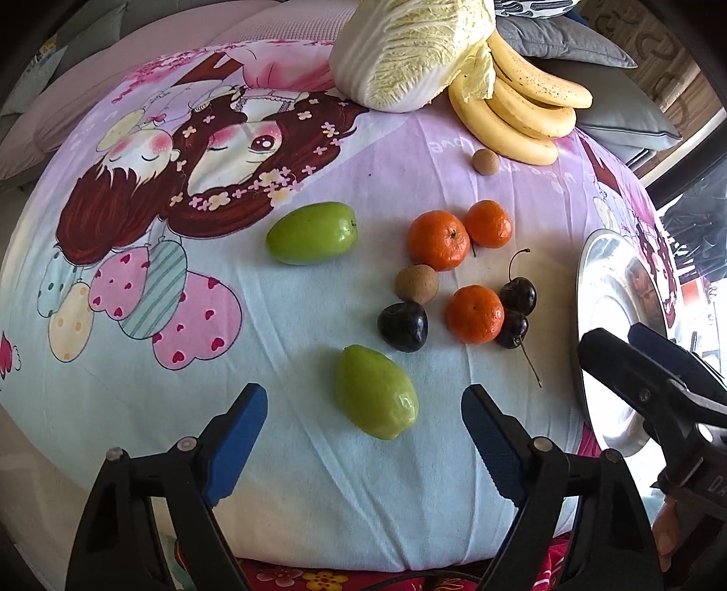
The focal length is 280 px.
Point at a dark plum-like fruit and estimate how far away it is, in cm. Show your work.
Pixel: (402, 325)
Edges: (377, 327), (427, 327)
Size in pixels = 427 - 377 = 50 px
Real size ≈ 2.8 cm
Distance = focal length · real size / size in pixels = 280 · 2.8 / 50 = 15.7 cm
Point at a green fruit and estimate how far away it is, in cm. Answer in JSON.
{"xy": [375, 393], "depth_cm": 13.1}
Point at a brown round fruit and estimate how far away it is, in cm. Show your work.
Pixel: (417, 282)
Edges: (395, 279), (438, 287)
Size in pixels = √((438 - 395)² + (287 - 279)²) = 44 px
Real size ≈ 2.6 cm
Distance = focal length · real size / size in pixels = 280 · 2.6 / 44 = 16.5 cm
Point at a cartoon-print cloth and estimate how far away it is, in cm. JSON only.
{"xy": [145, 298], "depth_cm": 14.7}
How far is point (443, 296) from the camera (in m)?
0.178
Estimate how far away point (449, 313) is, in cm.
16.3
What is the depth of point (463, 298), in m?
0.156
